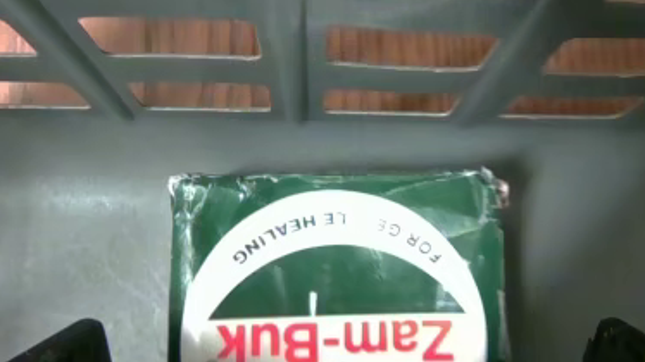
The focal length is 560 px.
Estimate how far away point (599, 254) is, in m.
0.13
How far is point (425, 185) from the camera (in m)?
0.11
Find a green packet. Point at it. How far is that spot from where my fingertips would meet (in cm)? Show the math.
Where the fingertips would meet: pixel (337, 353), depth ~ 9.5 cm
Green packet: pixel (337, 347), depth ~ 9.9 cm
Forward = object depth - fingertip depth = 9.9 - 9.5 = 0.4 cm
Right of the fingertips ~ 0.0 cm
Down from the fingertips ~ 0.0 cm
Straight-line distance = sqrt(forward**2 + right**2 + down**2) = sqrt(0.4**2 + 0.0**2 + 0.0**2) = 0.4 cm
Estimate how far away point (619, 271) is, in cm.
12.9
